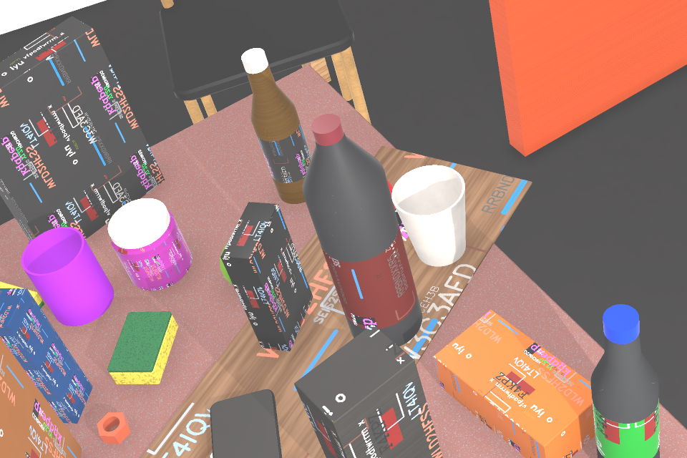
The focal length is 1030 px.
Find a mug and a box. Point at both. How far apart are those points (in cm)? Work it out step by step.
Mug: at (72, 283), depth: about 129.9 cm
Box: at (69, 135), depth: about 137.2 cm
Offset across the image: about 19.4 cm
Depth offset = 137.2 - 129.9 = 7.3 cm
Distance = sqrt(offset across the image^2 + depth offset^2) = sqrt(19.4^2 + 7.3^2) = 20.7 cm
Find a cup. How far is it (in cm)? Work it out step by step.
Location: (430, 197)
Opposite edges: (427, 165), (429, 265)
Size in pixels = sqrt((429 - 427)^2 + (265 - 165)^2) = 100 px
Physical size: about 12.2 cm
Depth = focal length * physical size / size in pixels = 1030 * 12.2 / 100 = 125.7 cm
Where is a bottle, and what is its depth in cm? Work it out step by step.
Location: (277, 129)
Opposite edges: (256, 132), (298, 118)
Size in pixels = sqrt((298 - 256)^2 + (132 - 118)^2) = 44 px
Physical size: about 5.8 cm
Depth = focal length * physical size / size in pixels = 1030 * 5.8 / 44 = 135.8 cm
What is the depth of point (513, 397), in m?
1.054
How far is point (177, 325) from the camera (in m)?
1.304
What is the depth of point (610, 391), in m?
0.924
